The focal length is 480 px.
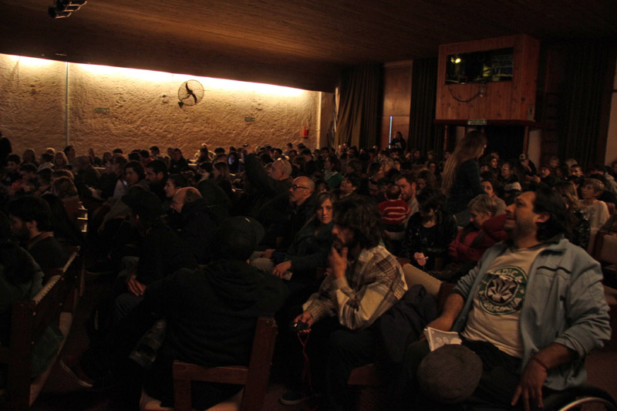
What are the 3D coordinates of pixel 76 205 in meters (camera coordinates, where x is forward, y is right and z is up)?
(4.91, -2.36, 0.00)

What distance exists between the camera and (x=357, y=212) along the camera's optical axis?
261cm

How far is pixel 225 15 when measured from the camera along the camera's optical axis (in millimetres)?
9344

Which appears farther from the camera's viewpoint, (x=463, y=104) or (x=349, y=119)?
(x=349, y=119)

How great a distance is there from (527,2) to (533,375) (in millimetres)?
7631

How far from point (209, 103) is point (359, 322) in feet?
45.8

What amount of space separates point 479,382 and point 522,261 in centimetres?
59

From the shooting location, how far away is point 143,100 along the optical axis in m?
14.3

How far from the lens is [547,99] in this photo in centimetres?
1117

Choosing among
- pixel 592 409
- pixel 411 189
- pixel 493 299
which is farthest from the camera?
pixel 411 189

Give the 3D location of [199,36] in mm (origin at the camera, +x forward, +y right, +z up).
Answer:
(11578, -2622, 4057)

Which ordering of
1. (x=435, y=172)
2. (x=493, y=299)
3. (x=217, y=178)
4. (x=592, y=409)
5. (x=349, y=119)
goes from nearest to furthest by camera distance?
(x=493, y=299) → (x=592, y=409) → (x=217, y=178) → (x=435, y=172) → (x=349, y=119)

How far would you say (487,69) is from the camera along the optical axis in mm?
10578

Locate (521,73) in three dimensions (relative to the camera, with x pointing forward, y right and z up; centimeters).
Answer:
(1002, 443, 274)

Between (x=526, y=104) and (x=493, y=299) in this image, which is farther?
(x=526, y=104)

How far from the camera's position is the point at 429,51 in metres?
12.4

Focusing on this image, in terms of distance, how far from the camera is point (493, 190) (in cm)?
527

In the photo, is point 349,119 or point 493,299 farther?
point 349,119

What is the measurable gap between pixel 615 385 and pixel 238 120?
14.2 m

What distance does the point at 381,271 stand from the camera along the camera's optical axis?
2475 mm

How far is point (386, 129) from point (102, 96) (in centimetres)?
860

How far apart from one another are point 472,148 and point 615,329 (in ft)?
6.15

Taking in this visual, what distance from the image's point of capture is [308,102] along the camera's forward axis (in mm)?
17656
